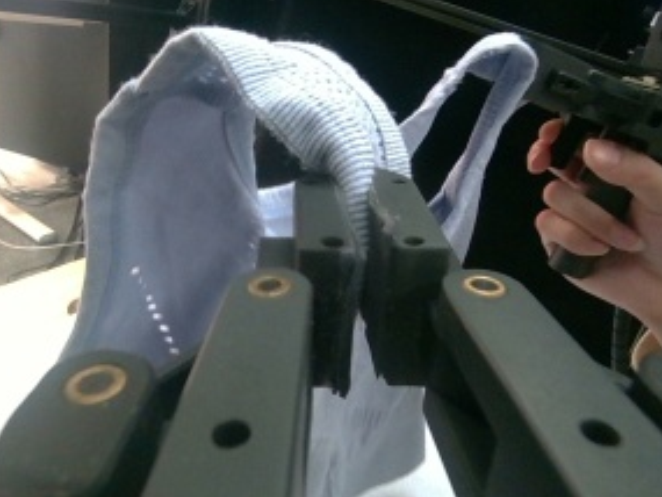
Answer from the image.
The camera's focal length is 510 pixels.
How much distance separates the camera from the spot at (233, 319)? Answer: 68 mm
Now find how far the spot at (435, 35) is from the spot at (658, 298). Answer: 1012 mm
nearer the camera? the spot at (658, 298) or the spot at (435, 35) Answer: the spot at (658, 298)
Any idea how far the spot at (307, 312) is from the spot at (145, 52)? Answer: 1789 mm
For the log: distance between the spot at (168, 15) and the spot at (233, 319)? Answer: 1533 mm
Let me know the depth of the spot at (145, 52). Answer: 1626 mm
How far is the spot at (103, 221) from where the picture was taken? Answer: 134 mm
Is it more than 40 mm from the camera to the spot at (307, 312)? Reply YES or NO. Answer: YES
